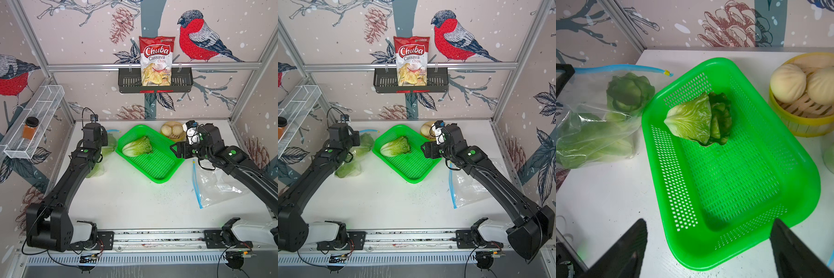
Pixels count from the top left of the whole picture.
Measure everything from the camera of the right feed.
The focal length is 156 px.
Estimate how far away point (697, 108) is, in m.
0.327
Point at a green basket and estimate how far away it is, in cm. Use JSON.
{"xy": [701, 262], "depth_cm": 23.7}
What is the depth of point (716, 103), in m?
0.338
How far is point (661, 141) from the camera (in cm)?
40.2
